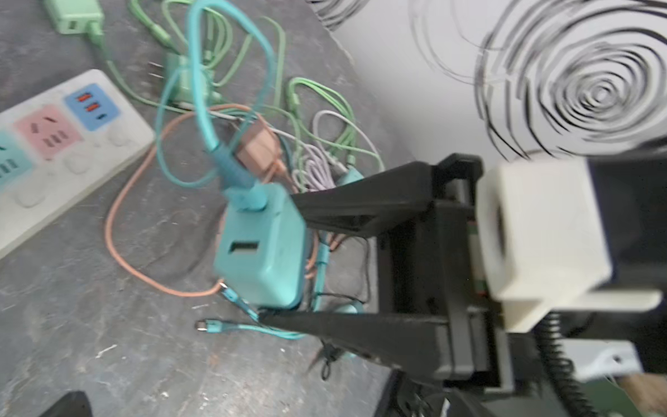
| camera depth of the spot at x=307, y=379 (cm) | 38.7 |
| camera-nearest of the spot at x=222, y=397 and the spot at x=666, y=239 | spot at x=666, y=239 |
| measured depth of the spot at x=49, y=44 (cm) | 30.2 |
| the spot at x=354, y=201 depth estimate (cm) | 18.1 |
